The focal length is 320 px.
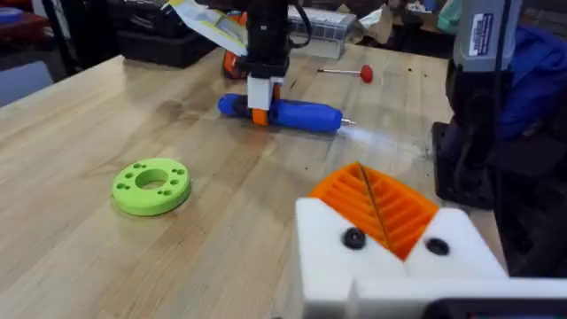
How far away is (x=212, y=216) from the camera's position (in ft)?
1.23

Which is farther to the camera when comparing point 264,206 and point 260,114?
point 260,114

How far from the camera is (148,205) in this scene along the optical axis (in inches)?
14.10

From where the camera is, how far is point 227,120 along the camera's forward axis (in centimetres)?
54.8

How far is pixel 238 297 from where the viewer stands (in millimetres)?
298

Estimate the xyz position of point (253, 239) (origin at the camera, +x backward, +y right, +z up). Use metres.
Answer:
(-0.351, -0.029, -0.084)

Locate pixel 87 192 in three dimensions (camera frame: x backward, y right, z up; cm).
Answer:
(-39.3, -23.6, -3.7)

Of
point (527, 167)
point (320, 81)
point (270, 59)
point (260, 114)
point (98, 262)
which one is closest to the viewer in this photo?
point (98, 262)

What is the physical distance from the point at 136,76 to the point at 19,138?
255mm

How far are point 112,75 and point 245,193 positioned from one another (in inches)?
17.77

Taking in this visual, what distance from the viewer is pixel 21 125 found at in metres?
0.50

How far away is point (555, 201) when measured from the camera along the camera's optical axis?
1472 mm

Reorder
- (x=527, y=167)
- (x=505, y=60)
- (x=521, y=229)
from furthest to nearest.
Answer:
(x=521, y=229)
(x=527, y=167)
(x=505, y=60)

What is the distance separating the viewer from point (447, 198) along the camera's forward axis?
41.8cm

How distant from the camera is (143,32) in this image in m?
0.69

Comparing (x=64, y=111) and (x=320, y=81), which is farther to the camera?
(x=320, y=81)

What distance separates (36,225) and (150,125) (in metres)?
0.22

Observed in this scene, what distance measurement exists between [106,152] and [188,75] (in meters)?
0.29

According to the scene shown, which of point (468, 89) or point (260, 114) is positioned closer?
point (468, 89)

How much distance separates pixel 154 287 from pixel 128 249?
0.188 ft

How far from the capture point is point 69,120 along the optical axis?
0.52m

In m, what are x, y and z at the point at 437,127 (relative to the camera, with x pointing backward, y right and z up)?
(-0.542, 0.263, 0.060)

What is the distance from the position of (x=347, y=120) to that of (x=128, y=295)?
1.382 ft
